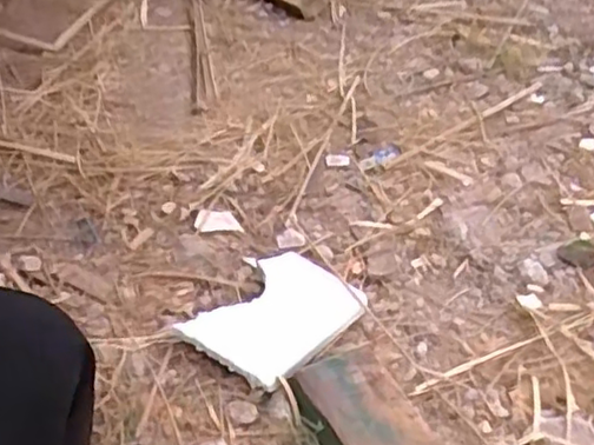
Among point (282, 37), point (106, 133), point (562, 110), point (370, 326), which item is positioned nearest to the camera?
point (370, 326)

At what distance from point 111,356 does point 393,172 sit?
2.186 ft

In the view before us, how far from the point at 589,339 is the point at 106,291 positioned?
0.71 m

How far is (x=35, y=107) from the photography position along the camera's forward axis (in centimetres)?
156.6

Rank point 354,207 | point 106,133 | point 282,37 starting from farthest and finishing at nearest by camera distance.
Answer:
point 282,37 → point 106,133 → point 354,207

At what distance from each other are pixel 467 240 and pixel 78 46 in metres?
1.04

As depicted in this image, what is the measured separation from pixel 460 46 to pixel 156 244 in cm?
106.1

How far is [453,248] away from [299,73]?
67.9 cm

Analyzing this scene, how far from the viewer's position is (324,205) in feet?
4.52

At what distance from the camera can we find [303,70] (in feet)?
5.97

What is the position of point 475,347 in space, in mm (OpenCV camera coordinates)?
(259, 183, 1140)

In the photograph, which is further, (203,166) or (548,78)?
(548,78)

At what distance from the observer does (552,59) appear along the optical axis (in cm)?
193.9

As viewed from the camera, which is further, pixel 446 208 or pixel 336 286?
pixel 446 208

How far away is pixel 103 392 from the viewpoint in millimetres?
968

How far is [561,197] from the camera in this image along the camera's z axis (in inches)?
57.40

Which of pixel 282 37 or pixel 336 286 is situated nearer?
pixel 336 286

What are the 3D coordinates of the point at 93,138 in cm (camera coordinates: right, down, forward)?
(-39.3, -16.3, 149.3)

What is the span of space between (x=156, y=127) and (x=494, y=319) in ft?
2.51

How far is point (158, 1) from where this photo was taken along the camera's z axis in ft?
7.16

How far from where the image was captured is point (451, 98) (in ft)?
5.79

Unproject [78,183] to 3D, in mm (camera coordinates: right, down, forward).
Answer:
(-389, -70, 1372)

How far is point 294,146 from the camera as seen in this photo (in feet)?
4.95
